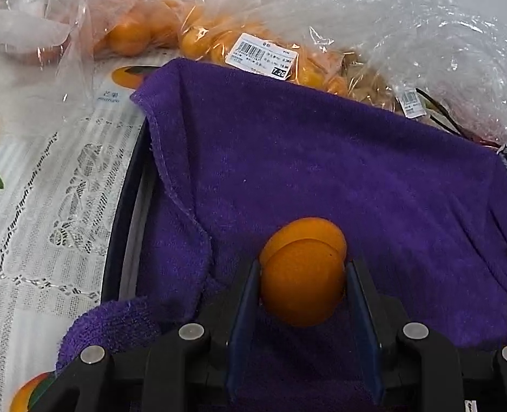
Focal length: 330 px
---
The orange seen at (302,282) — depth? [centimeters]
11.5 centimeters.

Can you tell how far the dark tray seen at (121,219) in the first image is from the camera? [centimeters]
12.7 centimeters.

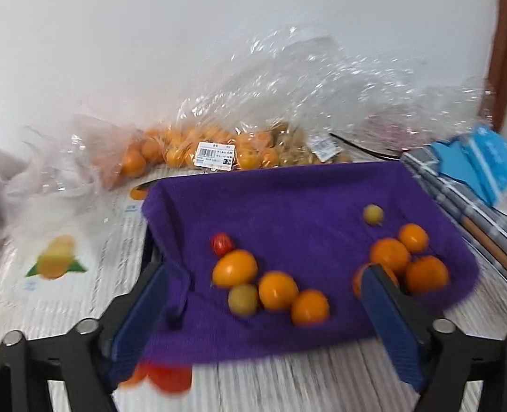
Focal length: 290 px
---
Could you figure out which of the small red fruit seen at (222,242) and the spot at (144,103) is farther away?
The spot at (144,103).

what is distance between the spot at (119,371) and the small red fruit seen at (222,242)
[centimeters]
22.5 centimeters.

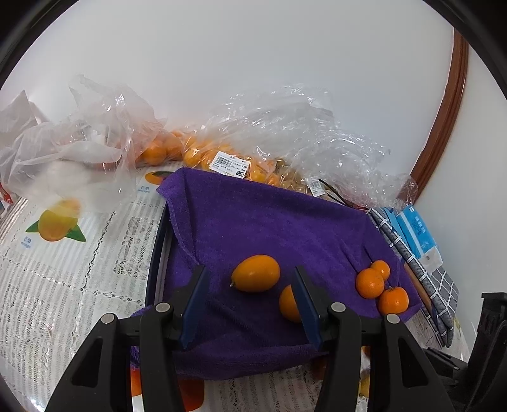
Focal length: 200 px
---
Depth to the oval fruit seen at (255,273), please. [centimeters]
15.2 centimeters.

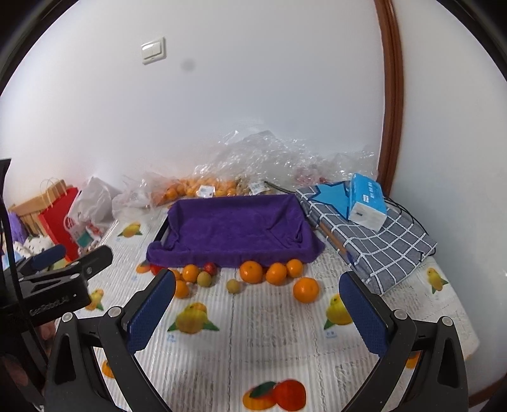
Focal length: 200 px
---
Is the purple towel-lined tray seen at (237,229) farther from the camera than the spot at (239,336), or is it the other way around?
The purple towel-lined tray seen at (237,229).

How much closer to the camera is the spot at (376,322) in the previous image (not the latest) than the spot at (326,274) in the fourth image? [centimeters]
27.0 centimeters.

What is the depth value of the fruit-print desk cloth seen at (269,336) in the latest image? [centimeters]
24.9 centimeters.

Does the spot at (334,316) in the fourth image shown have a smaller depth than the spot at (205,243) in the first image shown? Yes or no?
No.

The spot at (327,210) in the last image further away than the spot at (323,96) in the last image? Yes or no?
No.

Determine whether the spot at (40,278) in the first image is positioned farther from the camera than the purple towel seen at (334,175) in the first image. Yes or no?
No.

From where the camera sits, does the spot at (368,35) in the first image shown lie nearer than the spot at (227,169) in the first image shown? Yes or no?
No.

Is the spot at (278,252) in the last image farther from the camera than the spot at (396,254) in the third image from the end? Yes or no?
Yes.

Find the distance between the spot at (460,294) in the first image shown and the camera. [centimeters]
18.4 centimeters.

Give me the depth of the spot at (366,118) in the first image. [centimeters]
24.9 centimeters.

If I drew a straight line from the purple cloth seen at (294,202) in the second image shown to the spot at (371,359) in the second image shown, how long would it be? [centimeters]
20.5 centimeters.

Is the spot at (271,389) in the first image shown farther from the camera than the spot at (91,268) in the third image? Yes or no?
No.

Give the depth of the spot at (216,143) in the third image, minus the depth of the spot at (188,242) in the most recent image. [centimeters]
-11.1 centimeters.

